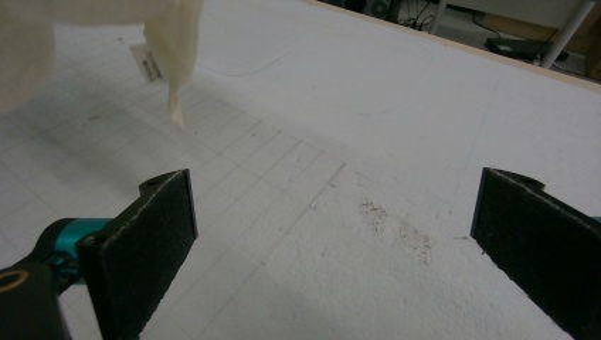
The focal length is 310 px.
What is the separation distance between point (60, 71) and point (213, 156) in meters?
0.194

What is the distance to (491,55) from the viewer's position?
0.379 m

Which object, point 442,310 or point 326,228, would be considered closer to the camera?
point 442,310

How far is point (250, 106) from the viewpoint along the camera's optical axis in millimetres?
265

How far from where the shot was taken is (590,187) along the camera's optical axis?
22.3 cm

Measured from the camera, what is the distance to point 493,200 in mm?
86

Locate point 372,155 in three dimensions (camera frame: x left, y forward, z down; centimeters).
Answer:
(-5.4, 23.3, -1.1)

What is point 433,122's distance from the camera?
0.266 metres

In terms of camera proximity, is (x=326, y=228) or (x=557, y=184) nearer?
(x=326, y=228)

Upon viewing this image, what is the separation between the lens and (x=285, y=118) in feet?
0.844

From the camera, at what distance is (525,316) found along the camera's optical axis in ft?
0.512

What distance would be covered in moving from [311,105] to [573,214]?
0.222 meters

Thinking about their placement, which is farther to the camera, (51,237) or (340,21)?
(340,21)

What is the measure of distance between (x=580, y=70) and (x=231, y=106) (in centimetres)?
231.3

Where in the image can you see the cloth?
(170,43)

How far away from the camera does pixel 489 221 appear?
0.087m

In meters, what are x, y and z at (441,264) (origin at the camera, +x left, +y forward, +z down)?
(-0.080, 0.173, 0.054)

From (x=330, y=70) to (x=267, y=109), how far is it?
96 millimetres
